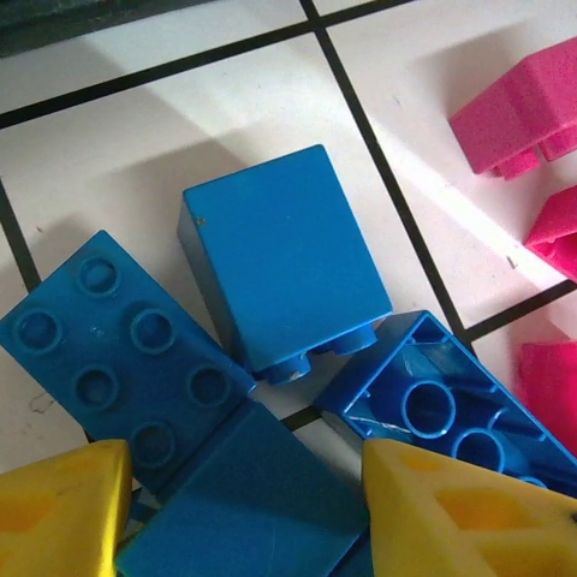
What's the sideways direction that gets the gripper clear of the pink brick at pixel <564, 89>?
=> left
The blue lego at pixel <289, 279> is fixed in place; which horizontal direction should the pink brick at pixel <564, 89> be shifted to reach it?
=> left
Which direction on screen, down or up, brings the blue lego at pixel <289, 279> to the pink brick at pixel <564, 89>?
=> up
